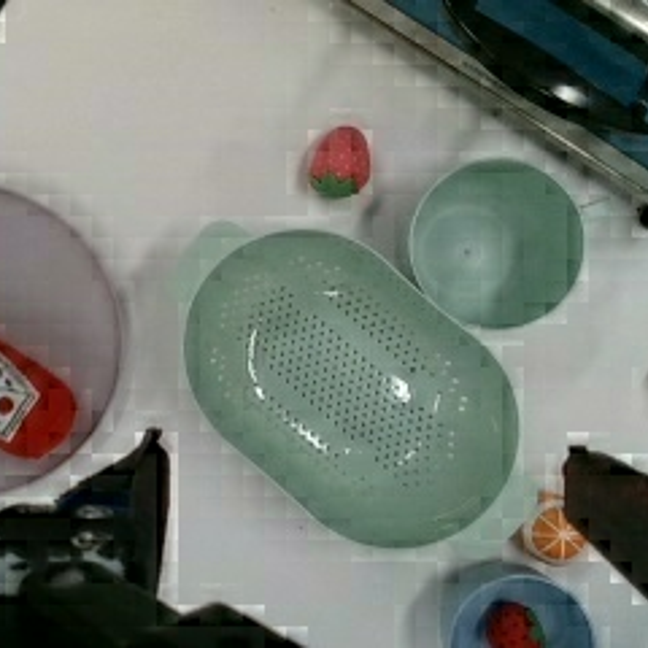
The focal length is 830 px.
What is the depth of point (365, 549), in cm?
51.6
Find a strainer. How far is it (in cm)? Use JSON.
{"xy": [287, 365], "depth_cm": 46.3}
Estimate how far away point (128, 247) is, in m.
0.522
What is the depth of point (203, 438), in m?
0.518
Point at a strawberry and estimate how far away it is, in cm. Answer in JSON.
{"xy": [338, 171], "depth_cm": 50.1}
